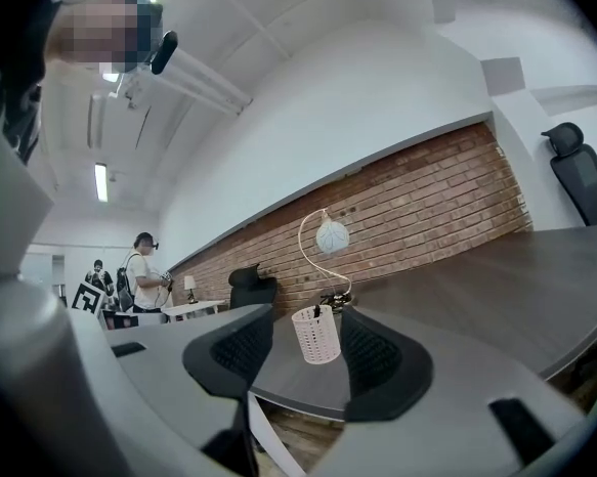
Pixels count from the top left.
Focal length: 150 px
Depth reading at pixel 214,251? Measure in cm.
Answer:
around 181.2 cm
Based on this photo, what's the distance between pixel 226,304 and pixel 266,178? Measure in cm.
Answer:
around 146.0 cm
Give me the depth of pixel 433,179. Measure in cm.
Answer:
around 65.8 cm
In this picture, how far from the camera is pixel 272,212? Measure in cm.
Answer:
around 128.3 cm
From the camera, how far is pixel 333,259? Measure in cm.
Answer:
around 99.2 cm
